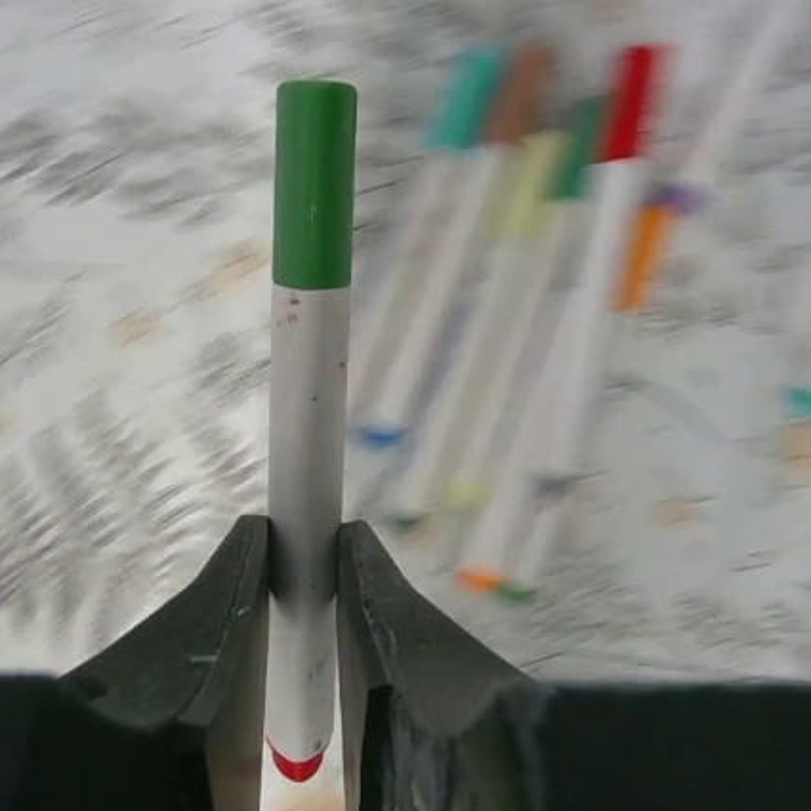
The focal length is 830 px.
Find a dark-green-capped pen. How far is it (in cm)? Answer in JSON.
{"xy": [315, 147], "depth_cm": 12.0}
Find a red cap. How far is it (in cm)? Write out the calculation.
Position in the image: (636, 94)
Edge pixels: (623, 159), (643, 46)
Apparent size = √((643 − 623)² + (159 − 46)²) = 115 px
Real size ≈ 3.0 cm
Distance = focal length × real size / apparent size = 830 × 3.0 / 115 = 21.7 cm
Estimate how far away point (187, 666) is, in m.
0.080
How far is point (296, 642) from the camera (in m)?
0.142
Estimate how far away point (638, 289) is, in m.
0.241
